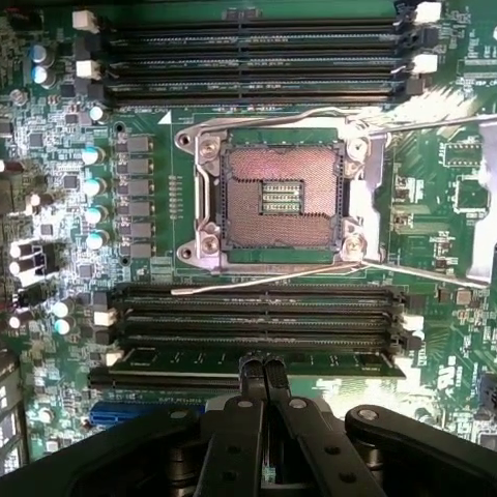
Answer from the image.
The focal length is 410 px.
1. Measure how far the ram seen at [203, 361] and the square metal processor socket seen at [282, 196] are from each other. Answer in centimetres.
They're about 8.9 cm apart.
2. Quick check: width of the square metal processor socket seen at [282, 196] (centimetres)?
5.5 cm, roughly.
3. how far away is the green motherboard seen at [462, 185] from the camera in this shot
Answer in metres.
0.194 m, roughly.
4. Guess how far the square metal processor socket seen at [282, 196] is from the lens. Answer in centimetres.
Looks like 19.8 cm.
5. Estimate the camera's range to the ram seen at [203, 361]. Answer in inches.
Roughly 7.7 in from the viewpoint.
